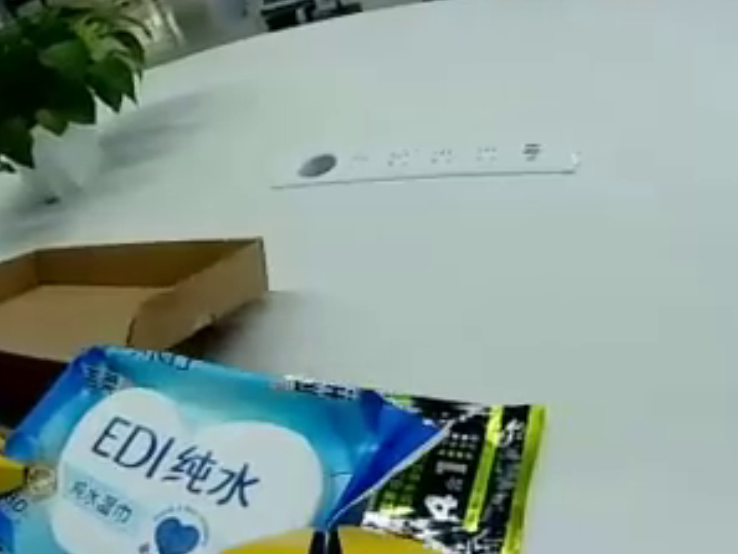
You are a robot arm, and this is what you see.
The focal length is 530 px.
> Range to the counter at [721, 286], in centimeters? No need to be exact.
29
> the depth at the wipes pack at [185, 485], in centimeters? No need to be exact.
15
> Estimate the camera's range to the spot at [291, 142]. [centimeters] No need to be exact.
59
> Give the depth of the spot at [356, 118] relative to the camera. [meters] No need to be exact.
0.59
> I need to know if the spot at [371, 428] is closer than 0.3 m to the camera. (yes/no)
yes
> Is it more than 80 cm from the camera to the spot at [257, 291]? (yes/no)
no
